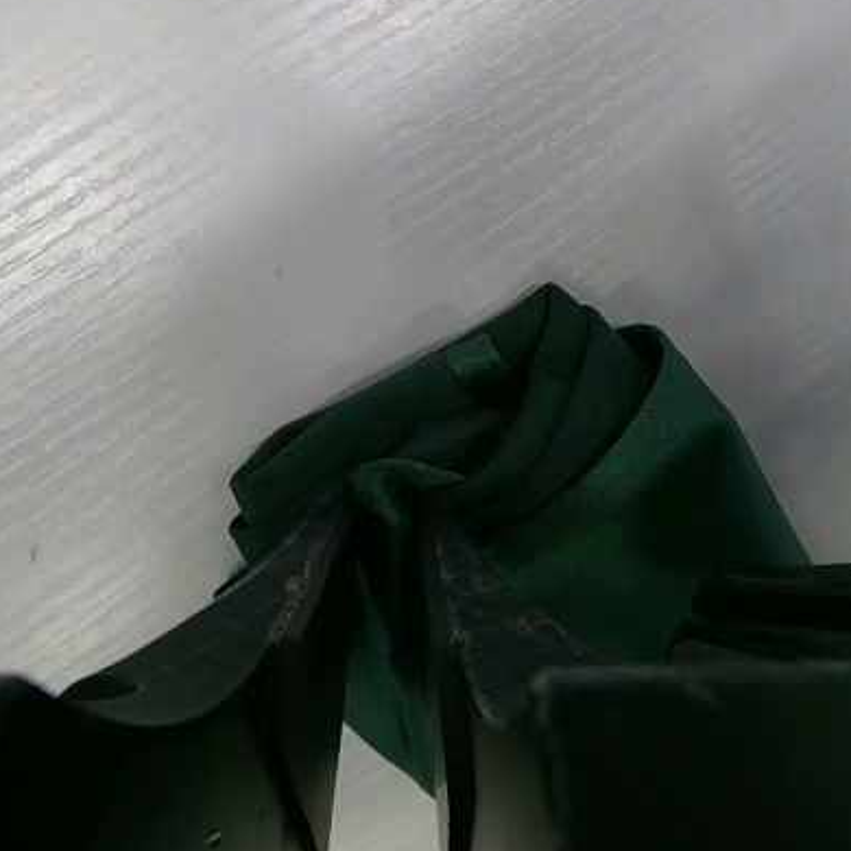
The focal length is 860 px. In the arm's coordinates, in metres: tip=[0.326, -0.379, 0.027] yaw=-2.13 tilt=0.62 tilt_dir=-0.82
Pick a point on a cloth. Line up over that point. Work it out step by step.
Cloth: at (603, 481)
Spot straight below the gripper: (385, 526)
Offset right in the picture ≈ 0.038 m
Offset up in the picture ≈ 0.007 m
Picture right, in the arm's axes = (cos(yaw), sin(yaw)) = (cos(-2.13), sin(-2.13)) = (-0.531, -0.848)
Picture up, in the arm's axes = (-sin(yaw), cos(yaw)) = (0.848, -0.531)
Move = offset right × picture right + offset up × picture up = 0.038 × (-0.531, -0.848) + 0.007 × (0.848, -0.531) = (-0.014, -0.036) m
Goal = tip + move = (0.326, -0.379) + (-0.014, -0.036) = (0.312, -0.415) m
Distance to move = √((-0.014)² + (-0.036)²) = 0.039 m
Lined up to begin with (within 0.02 m)? 0.039 ≥ 0.02, so no
